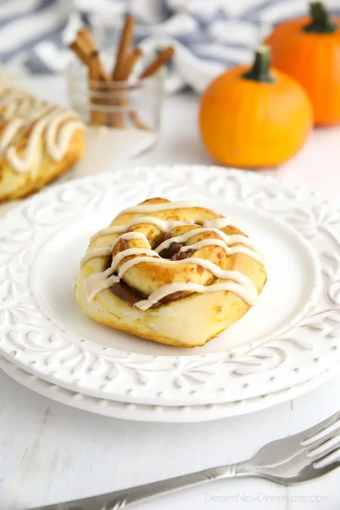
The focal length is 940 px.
The true width of the orange pumpkin @ (255, 115) is 83 millimeters.
Of the pumpkin pie cinnamon roll @ (170, 273) and the glass jar @ (114, 115), nearest the camera position is the pumpkin pie cinnamon roll.
Edge to edge, the pumpkin pie cinnamon roll @ (170, 273) spans 102 millimeters.
To grasp the glass jar @ (114, 115), the gripper must open about 65 millimeters.
Seen from the camera, the orange pumpkin @ (255, 115) lies at a depth of 678 millimeters.
The image puts the cinnamon stick @ (148, 73) at a depth of 749 millimeters.
